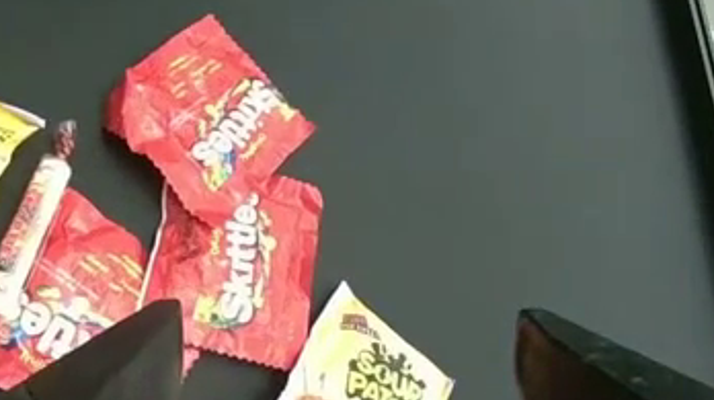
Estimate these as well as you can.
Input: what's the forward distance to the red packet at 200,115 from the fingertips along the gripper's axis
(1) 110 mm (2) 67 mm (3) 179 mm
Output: 3
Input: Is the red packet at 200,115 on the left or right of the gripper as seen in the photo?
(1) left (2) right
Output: 1
